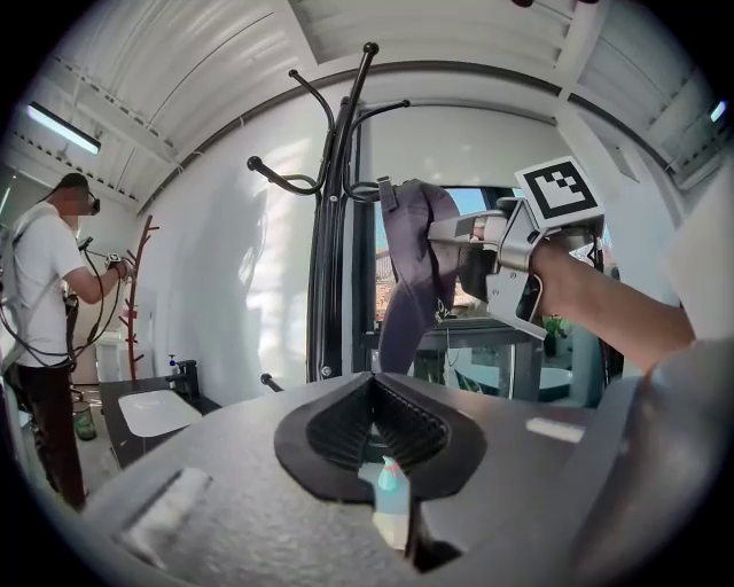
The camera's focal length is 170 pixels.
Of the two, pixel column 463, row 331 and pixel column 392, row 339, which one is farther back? pixel column 463, row 331
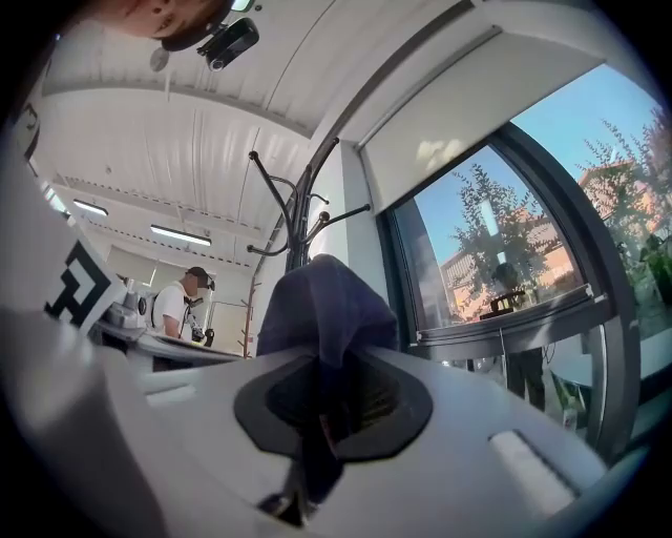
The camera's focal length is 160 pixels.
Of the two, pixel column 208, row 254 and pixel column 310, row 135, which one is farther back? pixel column 208, row 254
